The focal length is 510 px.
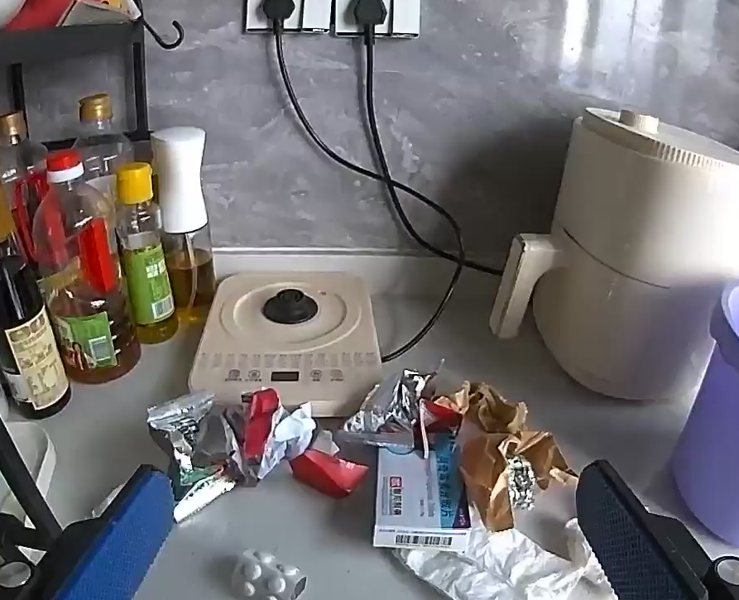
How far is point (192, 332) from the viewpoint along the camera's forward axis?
52.6 cm

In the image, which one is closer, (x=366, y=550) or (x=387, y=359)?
(x=366, y=550)

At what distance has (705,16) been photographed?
1.535ft

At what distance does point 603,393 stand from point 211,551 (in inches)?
15.02

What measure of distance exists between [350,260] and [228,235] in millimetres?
147

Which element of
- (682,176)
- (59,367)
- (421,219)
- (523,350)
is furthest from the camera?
(421,219)

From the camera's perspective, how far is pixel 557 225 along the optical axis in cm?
50.6

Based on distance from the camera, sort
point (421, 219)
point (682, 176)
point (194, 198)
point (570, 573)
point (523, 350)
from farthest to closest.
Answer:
1. point (421, 219)
2. point (523, 350)
3. point (194, 198)
4. point (682, 176)
5. point (570, 573)

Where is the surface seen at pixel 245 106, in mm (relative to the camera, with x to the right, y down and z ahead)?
(-132, -208, 506)

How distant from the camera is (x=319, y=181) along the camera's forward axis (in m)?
0.559

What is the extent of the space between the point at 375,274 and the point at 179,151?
10.68 inches

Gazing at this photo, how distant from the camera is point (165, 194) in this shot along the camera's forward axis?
473 millimetres

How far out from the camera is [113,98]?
471 mm

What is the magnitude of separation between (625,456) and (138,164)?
52.0 cm

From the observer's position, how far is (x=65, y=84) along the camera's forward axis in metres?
0.454

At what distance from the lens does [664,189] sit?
0.356 meters

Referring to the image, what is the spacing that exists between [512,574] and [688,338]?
0.924ft

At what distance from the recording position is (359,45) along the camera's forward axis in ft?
1.589

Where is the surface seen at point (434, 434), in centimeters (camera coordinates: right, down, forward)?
(4.9, 10.2, 37.6)

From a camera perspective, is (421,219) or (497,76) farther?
(421,219)

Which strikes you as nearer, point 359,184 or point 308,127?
point 308,127

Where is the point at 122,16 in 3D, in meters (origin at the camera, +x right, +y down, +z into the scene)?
(-0.219, -0.255, 0.363)

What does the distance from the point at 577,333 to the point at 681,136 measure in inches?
9.00
